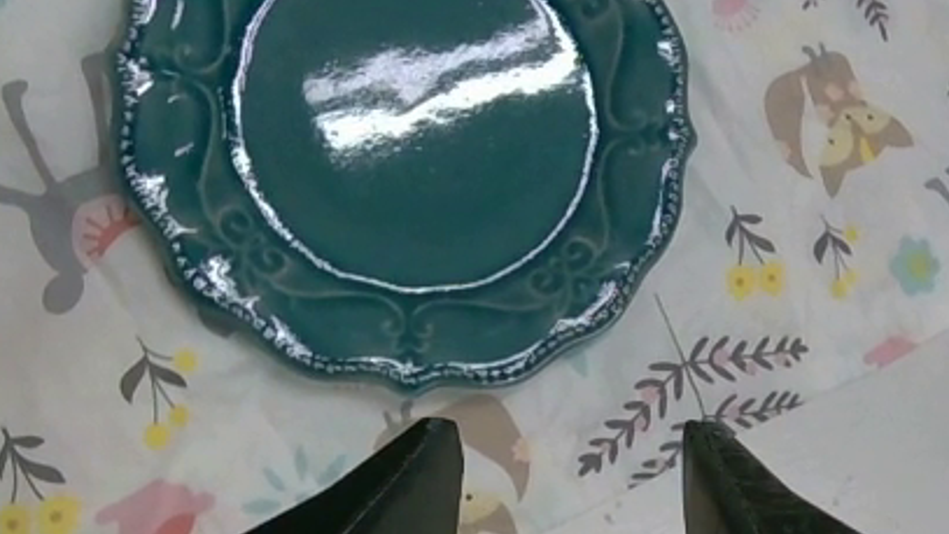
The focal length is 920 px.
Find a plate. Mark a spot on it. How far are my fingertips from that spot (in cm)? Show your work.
Where the fingertips would meet: at (565, 437), depth ≈ 14.9 cm
Plate: at (404, 136), depth ≈ 33.3 cm
Forward = object depth - fingertip depth = 33.3 - 14.9 = 18.4 cm
Right of the fingertips ≈ -6.6 cm
Down from the fingertips ≈ -9.0 cm
Total distance = sqrt(forward^2 + right^2 + down^2) = sqrt(18.4^2 + (-6.6)^2 + (-9.0)^2) = 21.5 cm
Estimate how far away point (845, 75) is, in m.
0.40
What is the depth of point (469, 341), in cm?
33.0
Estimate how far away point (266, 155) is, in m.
0.32
